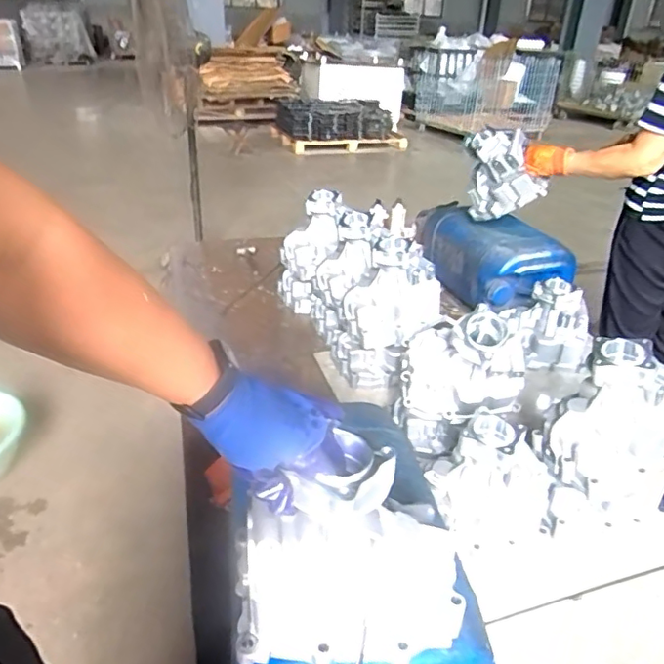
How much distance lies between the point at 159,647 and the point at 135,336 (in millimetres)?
1131

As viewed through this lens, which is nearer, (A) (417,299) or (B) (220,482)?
(B) (220,482)

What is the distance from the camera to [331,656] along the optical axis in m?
0.55

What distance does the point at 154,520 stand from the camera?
1530mm

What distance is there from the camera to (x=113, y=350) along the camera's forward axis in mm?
360

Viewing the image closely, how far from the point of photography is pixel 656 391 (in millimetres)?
887

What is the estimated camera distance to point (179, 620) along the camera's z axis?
1286 mm

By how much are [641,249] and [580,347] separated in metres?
0.32

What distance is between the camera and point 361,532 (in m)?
0.53

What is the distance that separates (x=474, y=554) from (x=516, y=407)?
322 millimetres

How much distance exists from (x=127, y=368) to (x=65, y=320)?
5.6 centimetres

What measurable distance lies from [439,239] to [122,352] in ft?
5.10

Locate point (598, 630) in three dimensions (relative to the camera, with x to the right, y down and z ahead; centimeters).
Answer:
(39.5, 44.3, 82.6)

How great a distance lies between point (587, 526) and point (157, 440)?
4.366ft

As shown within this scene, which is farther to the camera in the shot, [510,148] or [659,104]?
[510,148]

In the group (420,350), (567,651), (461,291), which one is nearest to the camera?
(567,651)

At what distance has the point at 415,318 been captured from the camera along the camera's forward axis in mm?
1305

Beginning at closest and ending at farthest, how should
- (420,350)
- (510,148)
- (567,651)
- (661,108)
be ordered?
(567,651) → (420,350) → (661,108) → (510,148)

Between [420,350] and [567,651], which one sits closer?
[567,651]

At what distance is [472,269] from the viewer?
66.96 inches

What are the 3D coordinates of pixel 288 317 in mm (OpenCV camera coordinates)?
(-128, -42, 1644)

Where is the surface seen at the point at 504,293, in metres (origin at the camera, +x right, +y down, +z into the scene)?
(0.498, -0.111, 1.606)

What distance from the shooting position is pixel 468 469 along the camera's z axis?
93.1 cm
